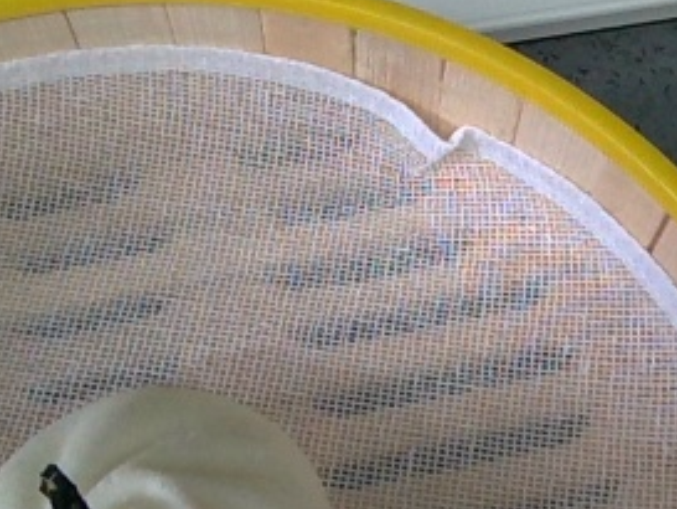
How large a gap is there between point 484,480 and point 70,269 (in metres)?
0.085

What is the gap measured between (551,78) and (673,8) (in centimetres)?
10.1

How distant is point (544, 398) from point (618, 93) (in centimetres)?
9.9

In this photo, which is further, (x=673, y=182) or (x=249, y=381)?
(x=249, y=381)

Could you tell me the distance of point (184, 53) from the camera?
0.187 meters

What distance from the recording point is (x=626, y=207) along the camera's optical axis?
0.161 metres

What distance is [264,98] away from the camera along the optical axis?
0.627 ft

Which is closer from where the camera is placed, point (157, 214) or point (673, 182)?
point (673, 182)

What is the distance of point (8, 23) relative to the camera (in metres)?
0.177

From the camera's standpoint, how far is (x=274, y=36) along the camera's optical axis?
18.1cm

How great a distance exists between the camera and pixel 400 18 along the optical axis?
0.170 m

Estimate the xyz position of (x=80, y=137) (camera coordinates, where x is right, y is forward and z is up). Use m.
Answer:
(-0.048, 0.193, 0.022)

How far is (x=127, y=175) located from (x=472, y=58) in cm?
7.0

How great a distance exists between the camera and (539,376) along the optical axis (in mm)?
174

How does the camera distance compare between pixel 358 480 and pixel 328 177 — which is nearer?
pixel 358 480

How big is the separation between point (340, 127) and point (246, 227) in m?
0.026

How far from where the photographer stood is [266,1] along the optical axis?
6.88 inches

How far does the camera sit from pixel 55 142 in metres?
0.193

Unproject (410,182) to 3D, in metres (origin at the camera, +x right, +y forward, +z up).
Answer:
(0.014, 0.188, 0.013)

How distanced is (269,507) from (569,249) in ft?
0.241

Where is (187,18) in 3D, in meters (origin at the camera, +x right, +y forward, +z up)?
(-0.026, 0.180, 0.041)
